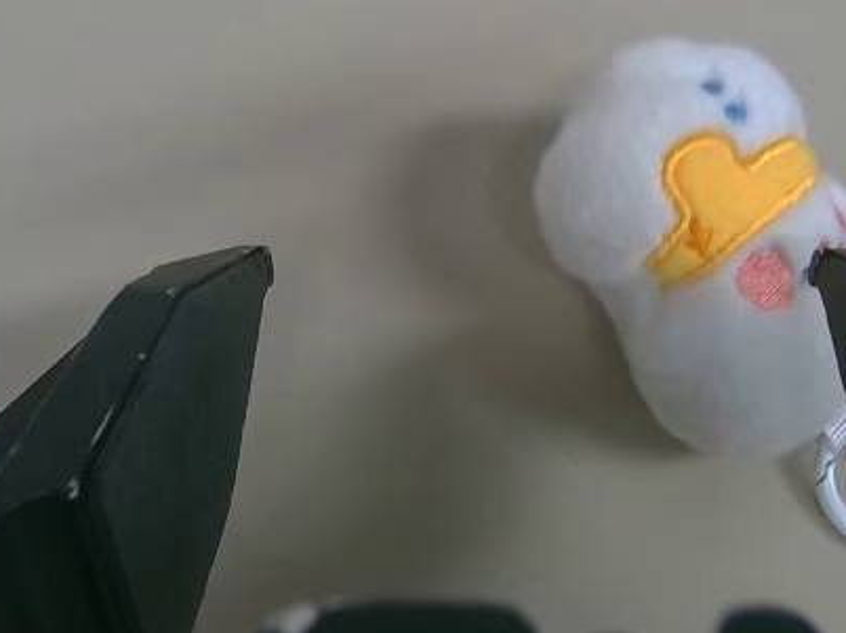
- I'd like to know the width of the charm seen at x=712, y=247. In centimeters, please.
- Approximately 4.5 centimeters.
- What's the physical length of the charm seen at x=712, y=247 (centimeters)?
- Around 6.7 centimeters, longest side.
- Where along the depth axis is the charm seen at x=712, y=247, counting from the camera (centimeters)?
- Estimated at 12.8 centimeters.
